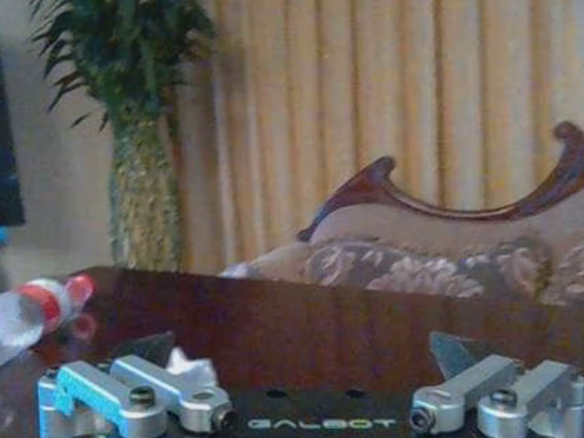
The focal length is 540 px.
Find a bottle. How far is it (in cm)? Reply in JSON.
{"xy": [14, 318], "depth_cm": 51.2}
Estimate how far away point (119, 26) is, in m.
2.037
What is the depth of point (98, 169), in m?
3.036
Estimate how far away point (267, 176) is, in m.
2.670
